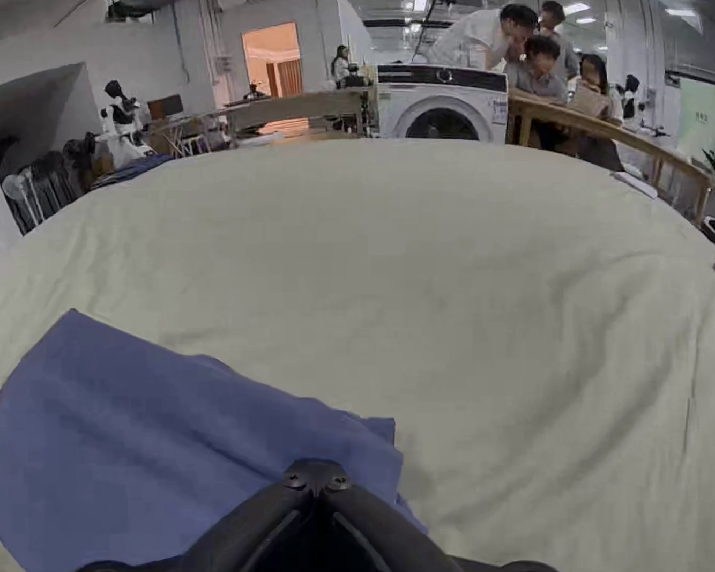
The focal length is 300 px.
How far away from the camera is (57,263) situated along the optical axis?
12.73 inches

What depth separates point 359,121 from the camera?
1.519 m

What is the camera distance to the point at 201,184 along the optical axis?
53.9 cm

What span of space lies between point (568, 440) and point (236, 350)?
20.0cm

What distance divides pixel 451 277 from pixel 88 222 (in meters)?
0.690

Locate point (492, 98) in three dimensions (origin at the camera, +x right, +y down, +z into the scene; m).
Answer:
(0.615, -0.837, 1.130)

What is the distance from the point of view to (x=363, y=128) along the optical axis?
1541 mm

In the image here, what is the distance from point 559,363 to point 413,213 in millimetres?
223

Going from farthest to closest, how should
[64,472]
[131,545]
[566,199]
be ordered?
[566,199]
[64,472]
[131,545]

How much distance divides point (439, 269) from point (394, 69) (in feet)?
4.246

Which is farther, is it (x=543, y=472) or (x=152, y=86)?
(x=152, y=86)

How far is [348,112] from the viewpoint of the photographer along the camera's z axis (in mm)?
1441

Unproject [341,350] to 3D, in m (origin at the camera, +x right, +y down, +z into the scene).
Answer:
(-0.009, 0.038, 0.176)

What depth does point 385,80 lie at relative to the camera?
1.162 m

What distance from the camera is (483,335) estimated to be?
0.184 metres

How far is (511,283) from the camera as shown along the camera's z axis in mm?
228

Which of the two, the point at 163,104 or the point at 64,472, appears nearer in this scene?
the point at 64,472

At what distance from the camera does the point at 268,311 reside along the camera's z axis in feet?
0.678

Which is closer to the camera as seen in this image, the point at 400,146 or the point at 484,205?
the point at 484,205

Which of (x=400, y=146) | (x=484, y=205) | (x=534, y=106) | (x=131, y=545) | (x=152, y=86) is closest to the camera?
(x=131, y=545)

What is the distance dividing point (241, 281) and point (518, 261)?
0.795 feet

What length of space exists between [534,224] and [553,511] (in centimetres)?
30.9

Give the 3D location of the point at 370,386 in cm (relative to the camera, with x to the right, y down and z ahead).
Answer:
(0.8, 5.3, 15.5)
